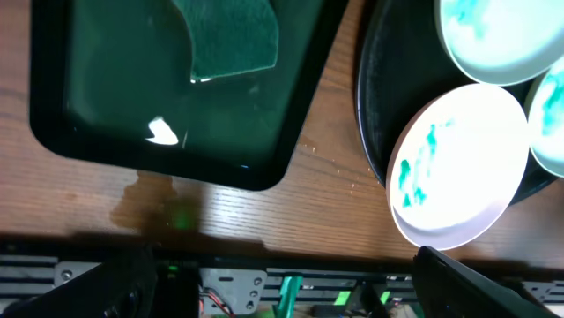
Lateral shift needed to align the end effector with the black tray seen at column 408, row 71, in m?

0.12m to the right

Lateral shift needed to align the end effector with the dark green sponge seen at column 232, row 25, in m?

0.04m to the left

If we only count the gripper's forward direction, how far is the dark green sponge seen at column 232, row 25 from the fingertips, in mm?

about 153mm

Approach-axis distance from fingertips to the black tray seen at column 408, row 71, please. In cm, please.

about 21cm

